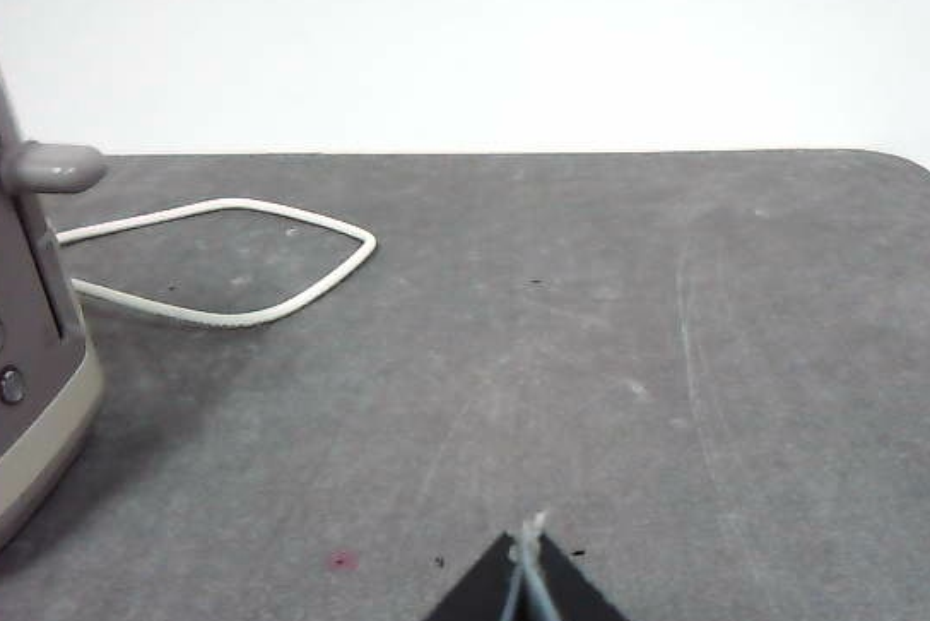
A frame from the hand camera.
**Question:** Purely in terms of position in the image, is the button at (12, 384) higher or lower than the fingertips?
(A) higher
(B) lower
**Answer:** A

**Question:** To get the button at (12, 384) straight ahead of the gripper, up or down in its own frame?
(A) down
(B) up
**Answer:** A

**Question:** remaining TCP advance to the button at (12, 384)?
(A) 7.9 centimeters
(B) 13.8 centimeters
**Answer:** B

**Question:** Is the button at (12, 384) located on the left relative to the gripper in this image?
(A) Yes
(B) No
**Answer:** A

